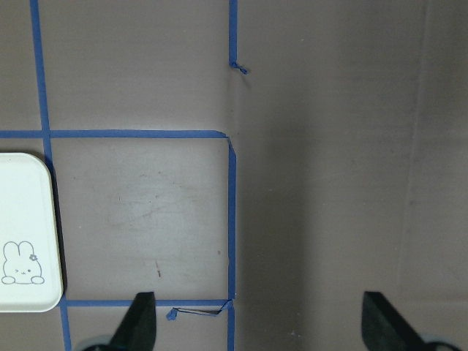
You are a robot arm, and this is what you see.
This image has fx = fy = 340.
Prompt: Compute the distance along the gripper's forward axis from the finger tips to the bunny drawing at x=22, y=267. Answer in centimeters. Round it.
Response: Around 30cm

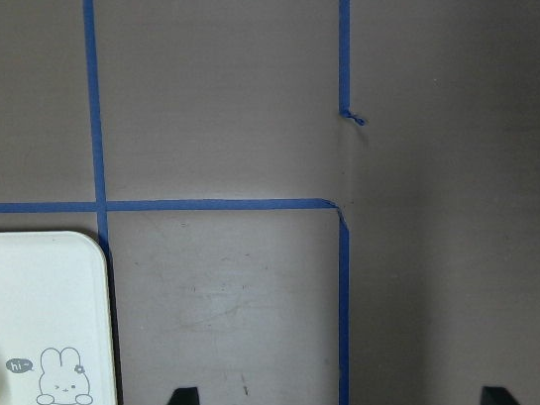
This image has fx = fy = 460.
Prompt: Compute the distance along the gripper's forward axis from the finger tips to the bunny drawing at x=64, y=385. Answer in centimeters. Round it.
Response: Around 30cm

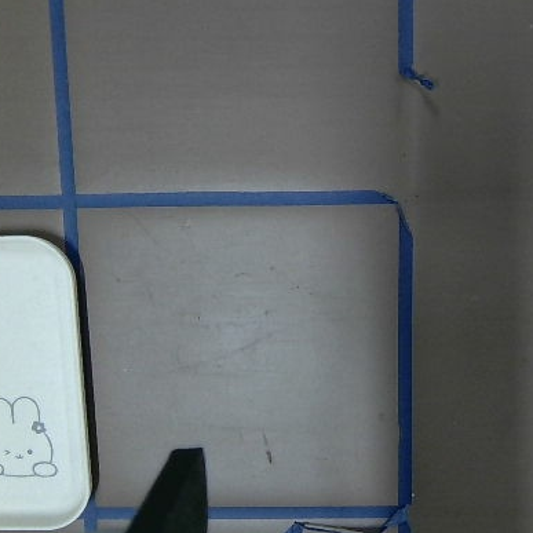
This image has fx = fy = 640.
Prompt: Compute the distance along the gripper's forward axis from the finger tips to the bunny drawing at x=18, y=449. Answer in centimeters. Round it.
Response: Around 30cm

